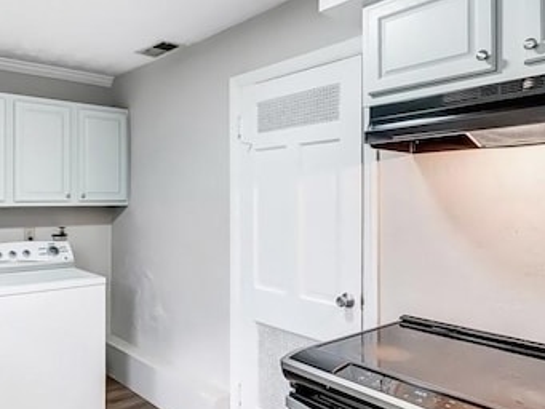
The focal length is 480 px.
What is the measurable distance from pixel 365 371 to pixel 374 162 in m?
0.94

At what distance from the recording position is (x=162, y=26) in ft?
8.79

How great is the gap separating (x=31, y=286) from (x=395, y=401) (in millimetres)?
2040

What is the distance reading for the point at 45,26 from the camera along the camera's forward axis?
2.58 metres

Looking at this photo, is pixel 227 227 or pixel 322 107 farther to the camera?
pixel 227 227

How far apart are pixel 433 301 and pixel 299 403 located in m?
0.74

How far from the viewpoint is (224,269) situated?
2.84 metres

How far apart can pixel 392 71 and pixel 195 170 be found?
1.63 metres

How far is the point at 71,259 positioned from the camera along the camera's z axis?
3.25 metres

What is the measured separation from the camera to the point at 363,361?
5.21ft

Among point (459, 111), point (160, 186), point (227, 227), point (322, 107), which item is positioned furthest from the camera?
point (160, 186)

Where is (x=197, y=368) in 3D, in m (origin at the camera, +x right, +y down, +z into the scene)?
(-0.48, 1.03, 3.01)

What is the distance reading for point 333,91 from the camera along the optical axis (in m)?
2.31

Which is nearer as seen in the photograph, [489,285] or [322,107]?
[489,285]

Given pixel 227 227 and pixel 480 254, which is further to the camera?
pixel 227 227

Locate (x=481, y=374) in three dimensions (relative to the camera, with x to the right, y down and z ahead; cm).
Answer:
(58, 49, 152)

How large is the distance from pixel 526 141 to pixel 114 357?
10.2 ft

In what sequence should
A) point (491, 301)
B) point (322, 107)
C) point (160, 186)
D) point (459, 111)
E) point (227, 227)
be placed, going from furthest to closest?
point (160, 186) > point (227, 227) > point (322, 107) > point (491, 301) > point (459, 111)

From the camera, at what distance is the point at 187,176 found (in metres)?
3.10

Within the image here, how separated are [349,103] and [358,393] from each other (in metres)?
1.31

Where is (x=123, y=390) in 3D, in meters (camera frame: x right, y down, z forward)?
(-1.09, 1.35, 3.41)

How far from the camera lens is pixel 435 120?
154 cm

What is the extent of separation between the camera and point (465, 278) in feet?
6.23
